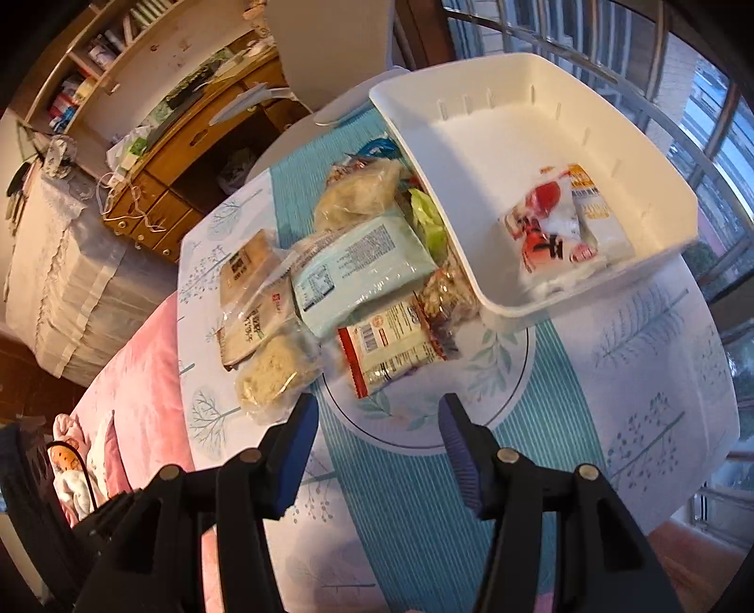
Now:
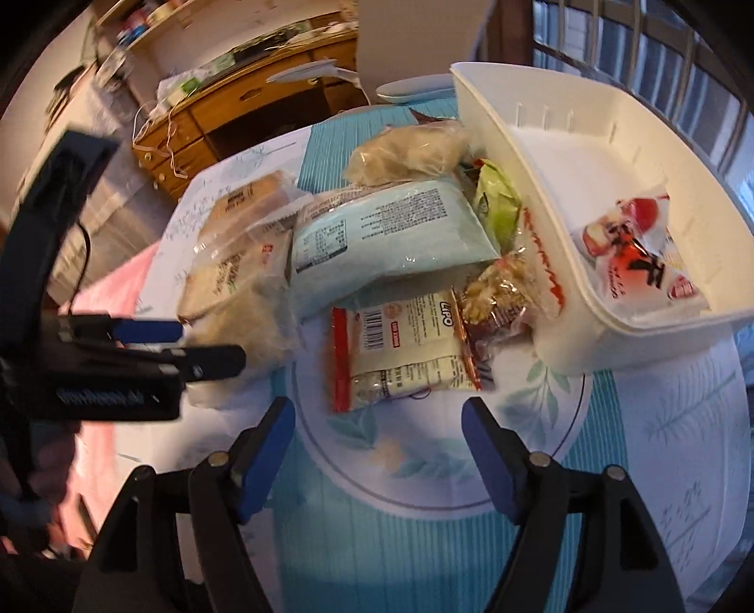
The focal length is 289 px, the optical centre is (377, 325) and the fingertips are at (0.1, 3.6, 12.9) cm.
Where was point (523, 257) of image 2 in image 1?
[451, 266]
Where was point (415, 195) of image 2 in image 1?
[370, 233]
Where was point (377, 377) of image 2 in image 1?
[379, 369]
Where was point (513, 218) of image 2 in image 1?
[441, 235]
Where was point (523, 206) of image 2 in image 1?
[443, 228]
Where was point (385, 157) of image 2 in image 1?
[339, 210]
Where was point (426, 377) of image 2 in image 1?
[409, 361]
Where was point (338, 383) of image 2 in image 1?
[356, 379]
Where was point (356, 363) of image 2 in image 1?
[364, 363]
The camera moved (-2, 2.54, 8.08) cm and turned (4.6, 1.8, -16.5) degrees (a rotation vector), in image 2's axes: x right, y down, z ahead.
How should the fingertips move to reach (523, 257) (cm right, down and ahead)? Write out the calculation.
Match in image 1: (451, 266)
Lens distortion: too large to triangulate
Depth: about 14.1 cm
Right of the camera: about 8.0 cm
Down from the camera: about -3.7 cm
From the fingertips = (right, down, depth) - fingertips = (8.0, -3.7, 14.1) - (0.1, 3.6, 12.9) = (7.9, -7.3, 1.2) cm
Between the fingers? no
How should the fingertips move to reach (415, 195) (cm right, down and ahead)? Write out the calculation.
Match in image 1: (370, 233)
Lens distortion: too large to triangulate
Depth: about 18.3 cm
Right of the camera: about 2.6 cm
Down from the camera: about -8.9 cm
From the fingertips = (right, down, depth) - fingertips = (2.6, -8.9, 18.3) - (0.1, 3.6, 12.9) = (2.5, -12.5, 5.4) cm
Between the fingers? no
